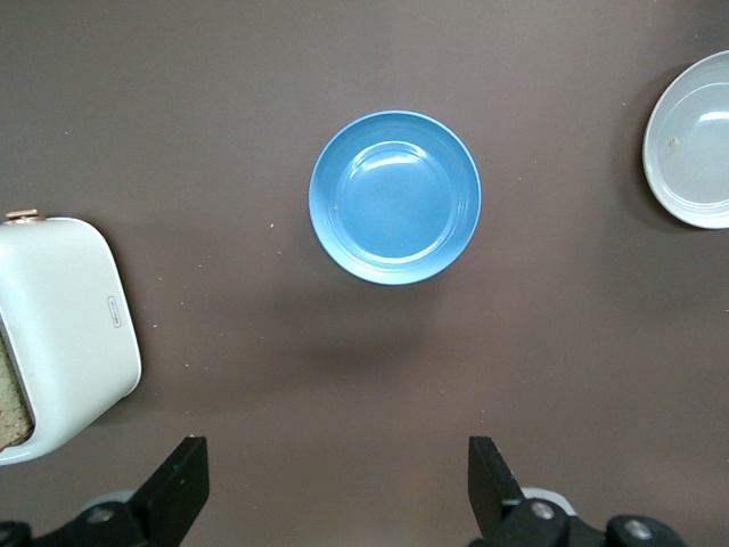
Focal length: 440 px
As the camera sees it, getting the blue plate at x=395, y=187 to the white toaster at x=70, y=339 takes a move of 32.7 cm left, 16.7 cm down and 9.0 cm back.
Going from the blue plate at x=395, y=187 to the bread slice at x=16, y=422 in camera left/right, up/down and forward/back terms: 35.1 cm left, 23.8 cm down and 12.5 cm back.
